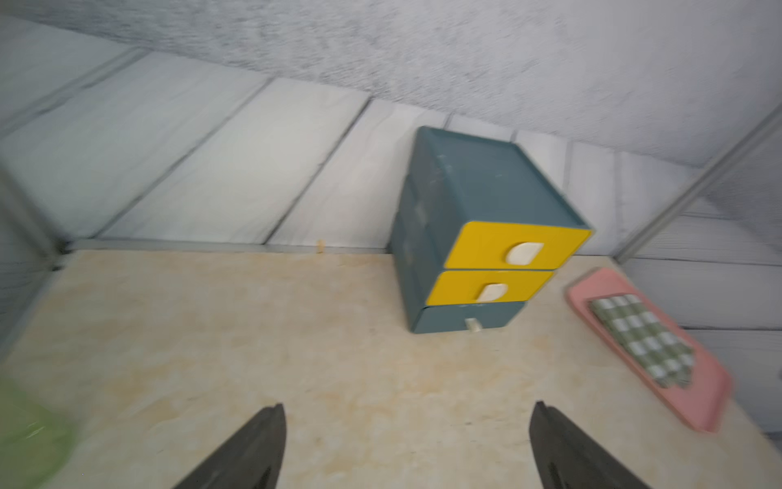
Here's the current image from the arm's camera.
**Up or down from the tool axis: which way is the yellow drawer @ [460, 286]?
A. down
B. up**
A

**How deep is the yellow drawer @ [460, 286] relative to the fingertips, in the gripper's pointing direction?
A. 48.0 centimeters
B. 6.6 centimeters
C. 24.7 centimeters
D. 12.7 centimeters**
C

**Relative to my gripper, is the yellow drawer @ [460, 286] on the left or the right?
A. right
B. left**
A

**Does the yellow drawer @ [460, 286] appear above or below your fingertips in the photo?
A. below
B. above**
B

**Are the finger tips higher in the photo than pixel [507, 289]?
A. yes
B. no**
B

